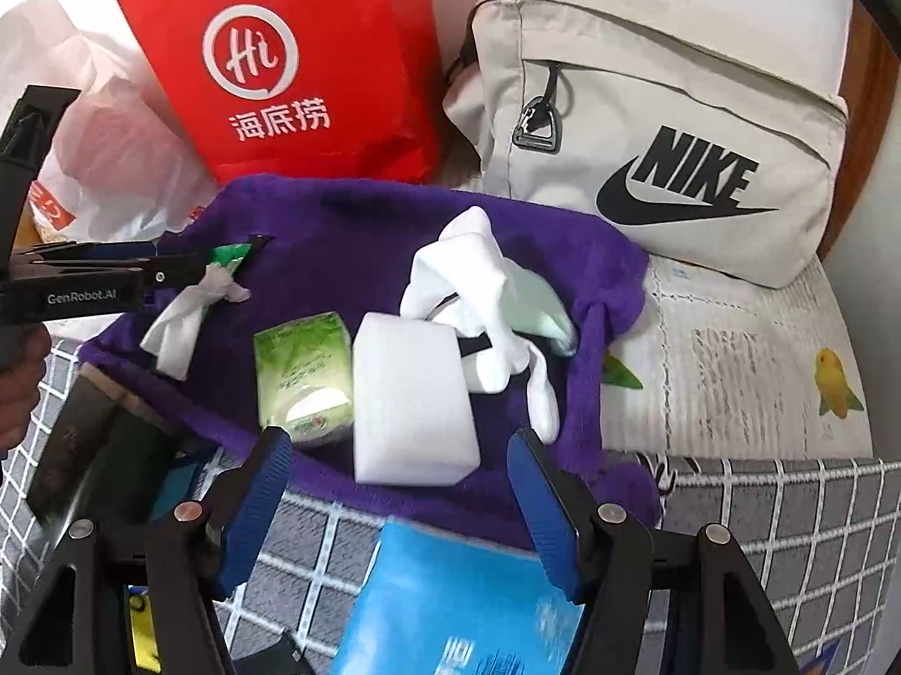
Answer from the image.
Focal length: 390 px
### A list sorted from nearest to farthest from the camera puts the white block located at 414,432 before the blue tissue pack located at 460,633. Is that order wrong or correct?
Wrong

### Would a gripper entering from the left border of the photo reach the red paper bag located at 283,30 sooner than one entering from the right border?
Yes

